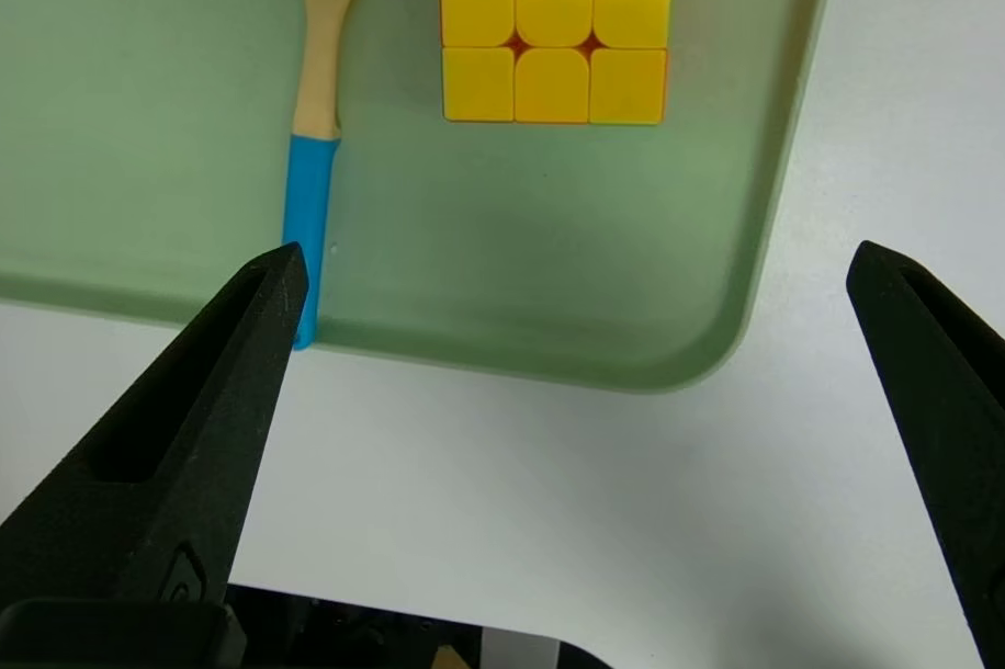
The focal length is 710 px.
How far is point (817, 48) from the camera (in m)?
0.218
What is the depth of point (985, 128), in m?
0.220
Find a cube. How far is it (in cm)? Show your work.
Position in the image: (554, 6)
Edges: (516, 6), (591, 6)
Size in pixels = 591 - 516 = 75 px
Physical size: about 1.8 cm
Depth = focal length * physical size / size in pixels = 710 * 1.8 / 75 = 17.0 cm
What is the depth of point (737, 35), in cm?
21.7
